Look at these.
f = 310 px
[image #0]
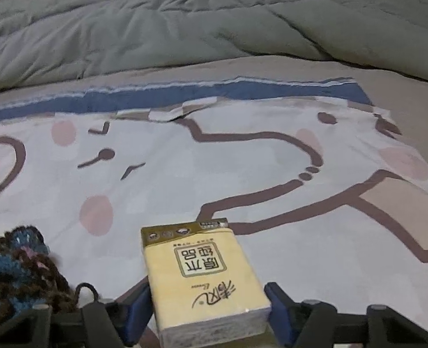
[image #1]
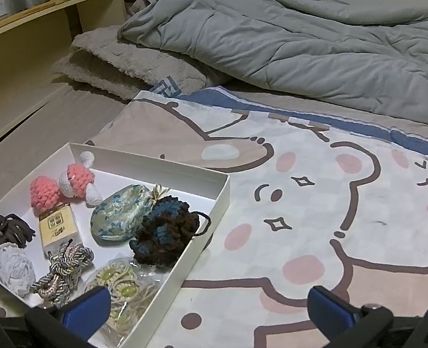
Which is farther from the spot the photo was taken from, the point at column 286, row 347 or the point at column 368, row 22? point at column 368, row 22
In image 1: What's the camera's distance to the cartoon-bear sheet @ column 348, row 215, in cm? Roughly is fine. 37
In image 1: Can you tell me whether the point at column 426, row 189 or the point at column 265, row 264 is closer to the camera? point at column 265, row 264
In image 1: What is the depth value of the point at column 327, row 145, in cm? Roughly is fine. 49
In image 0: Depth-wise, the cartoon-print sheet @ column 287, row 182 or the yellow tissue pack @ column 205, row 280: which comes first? yellow tissue pack
